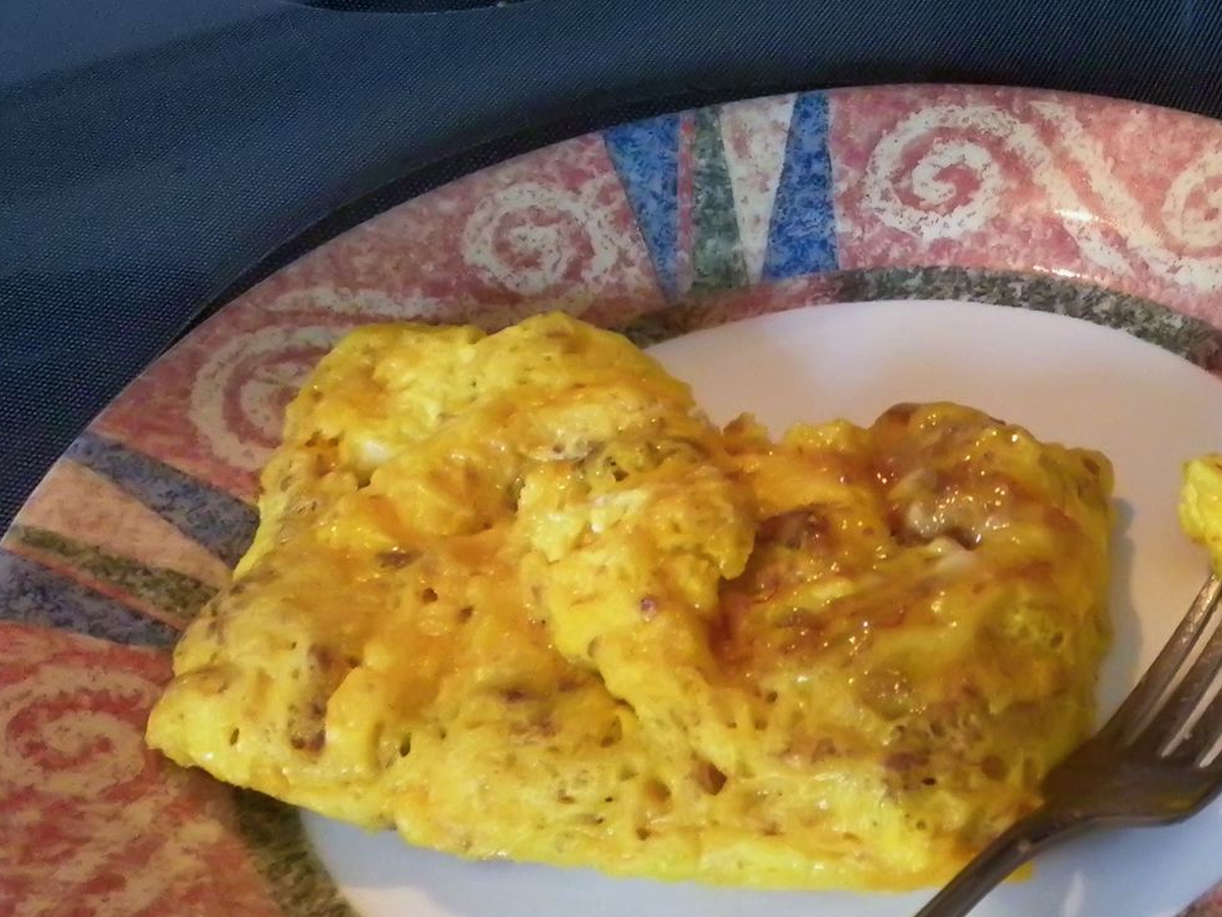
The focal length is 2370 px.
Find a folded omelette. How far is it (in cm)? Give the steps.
Location: (647, 619)
Edge pixels: (217, 597), (1101, 649)
Apparent span = √((1101 − 217)² + (649 − 597)²) = 886 px
Actual span ≈ 13.2 cm
Depth = focal length × actual span ÷ apparent span = 2370 × 13.2 ÷ 886 = 35.3 cm
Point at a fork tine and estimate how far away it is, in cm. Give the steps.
Location: (1165, 662)
Edge pixels: (1116, 738), (1221, 581)
Apparent span = √((1221 − 1116)² + (738 − 581)²) = 189 px
Actual span ≈ 2.8 cm
Depth = focal length × actual span ÷ apparent span = 2370 × 2.8 ÷ 189 = 35.1 cm
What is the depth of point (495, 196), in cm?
44.6
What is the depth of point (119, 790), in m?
0.360
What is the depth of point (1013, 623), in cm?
34.7
